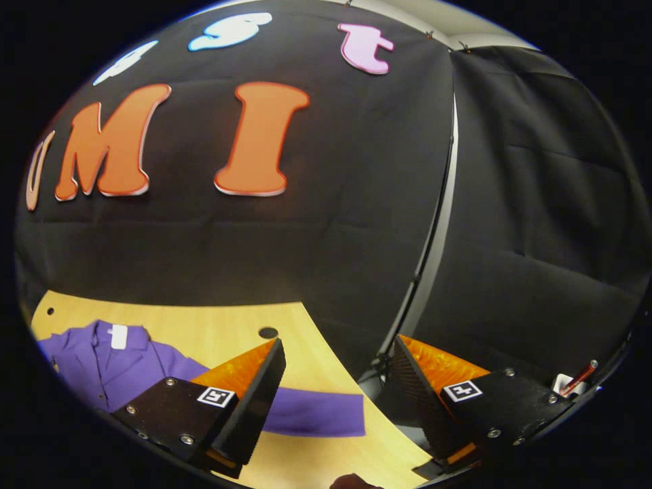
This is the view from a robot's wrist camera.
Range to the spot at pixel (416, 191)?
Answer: About 61.5 cm from the camera.
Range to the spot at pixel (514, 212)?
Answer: About 41.0 cm from the camera.
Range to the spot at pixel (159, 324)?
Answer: About 42.0 cm from the camera.
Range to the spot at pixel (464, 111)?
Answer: About 47.0 cm from the camera.
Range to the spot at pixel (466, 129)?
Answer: About 48.9 cm from the camera.
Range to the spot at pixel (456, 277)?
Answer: About 57.7 cm from the camera.
